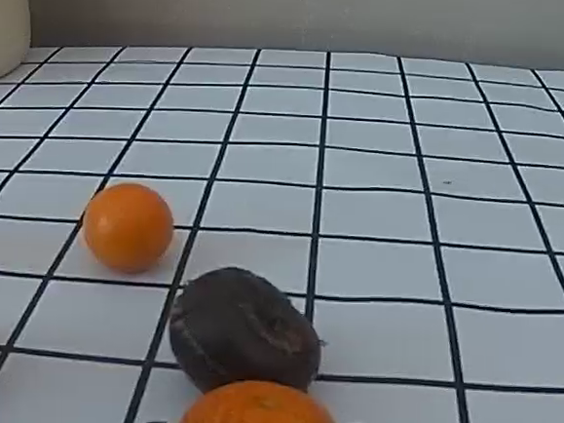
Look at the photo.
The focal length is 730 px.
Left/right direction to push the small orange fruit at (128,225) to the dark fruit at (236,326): right.
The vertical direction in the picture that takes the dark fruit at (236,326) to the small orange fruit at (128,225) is up.
